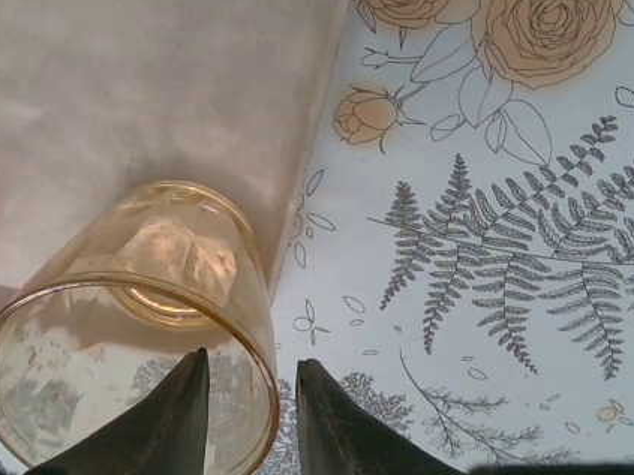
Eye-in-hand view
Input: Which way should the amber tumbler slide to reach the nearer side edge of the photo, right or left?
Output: left
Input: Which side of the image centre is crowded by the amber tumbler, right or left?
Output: left
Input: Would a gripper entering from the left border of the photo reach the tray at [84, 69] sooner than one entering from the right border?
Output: yes
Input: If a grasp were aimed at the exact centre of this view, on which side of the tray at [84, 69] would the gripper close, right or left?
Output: right
